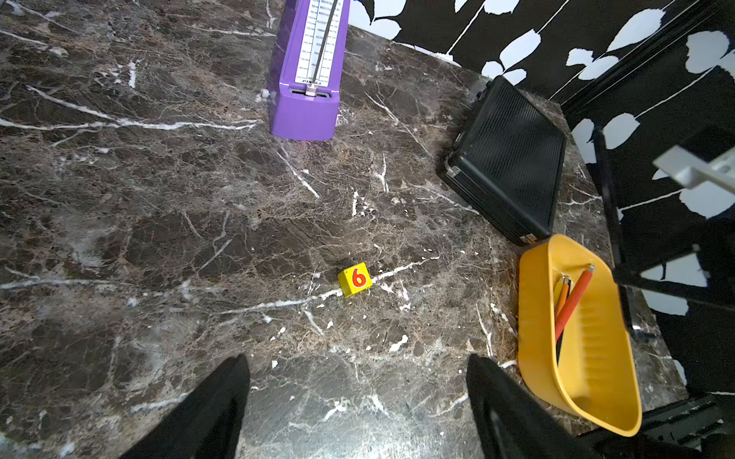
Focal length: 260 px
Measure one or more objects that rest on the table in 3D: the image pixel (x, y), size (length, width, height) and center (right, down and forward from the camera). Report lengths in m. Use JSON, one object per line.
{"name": "yellow number cube", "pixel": [355, 279], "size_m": [0.029, 0.027, 0.030], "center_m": [-0.018, 0.058, 0.309]}

